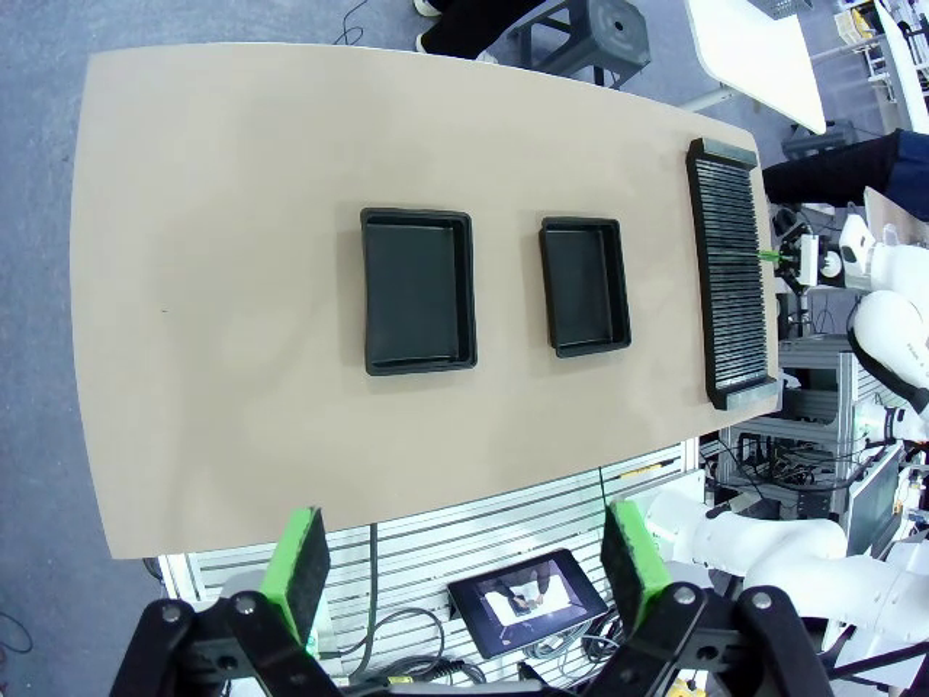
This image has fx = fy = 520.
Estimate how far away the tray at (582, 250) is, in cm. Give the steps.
Physical span ≈ 19.2 cm
Opposite edges: (579, 218), (592, 354)
Span in the image = sqrt((592 - 579)^2 + (354 - 218)^2) = 137 px
Depth = focal length * physical span / span in the image = 520 * 19.2 / 137 = 72.9 cm
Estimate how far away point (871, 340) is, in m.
0.58
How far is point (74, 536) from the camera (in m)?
1.13
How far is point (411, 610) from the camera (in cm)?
78.7
